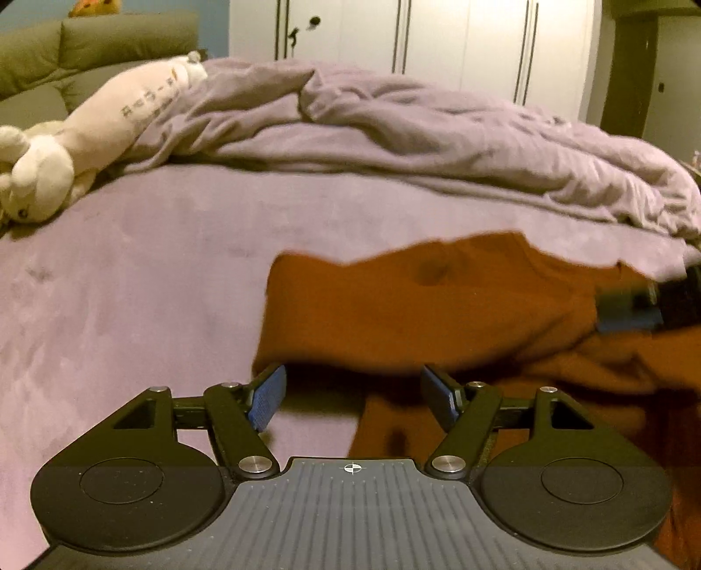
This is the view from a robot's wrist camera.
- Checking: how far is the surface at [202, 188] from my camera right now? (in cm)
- 46.3cm
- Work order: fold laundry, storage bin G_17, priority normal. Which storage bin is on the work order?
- G_17
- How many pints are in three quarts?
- There are six pints in three quarts.
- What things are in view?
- A brown garment, a rumpled blanket, a plush toy and a bed are in view, with white cabinet doors behind and gripper jaws in front.
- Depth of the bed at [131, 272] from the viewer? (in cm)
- 28.6cm
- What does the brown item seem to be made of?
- It seems to be made of soft fabric.
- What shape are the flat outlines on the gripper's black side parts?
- Round, like ovals.
